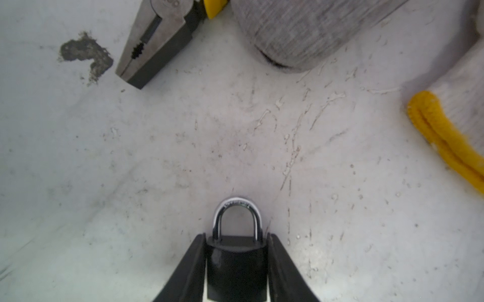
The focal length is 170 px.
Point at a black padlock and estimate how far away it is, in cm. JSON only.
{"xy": [236, 254], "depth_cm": 7.9}
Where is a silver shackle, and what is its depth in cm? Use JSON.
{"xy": [232, 201], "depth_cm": 9.5}
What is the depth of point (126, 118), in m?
0.098
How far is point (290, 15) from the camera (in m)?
0.064
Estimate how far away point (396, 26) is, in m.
0.091
